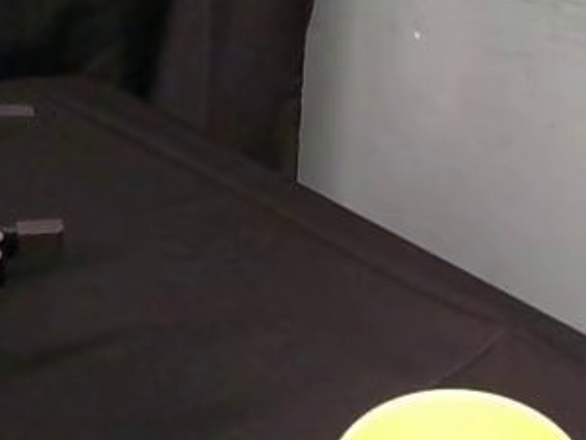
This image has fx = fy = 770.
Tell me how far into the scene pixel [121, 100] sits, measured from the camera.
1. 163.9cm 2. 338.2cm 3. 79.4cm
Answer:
3. 79.4cm
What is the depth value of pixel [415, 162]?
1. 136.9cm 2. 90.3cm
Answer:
2. 90.3cm
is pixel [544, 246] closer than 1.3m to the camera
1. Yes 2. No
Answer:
1. Yes
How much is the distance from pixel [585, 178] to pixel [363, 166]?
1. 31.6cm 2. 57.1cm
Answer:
1. 31.6cm
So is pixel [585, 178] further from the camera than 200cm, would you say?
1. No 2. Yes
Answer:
1. No
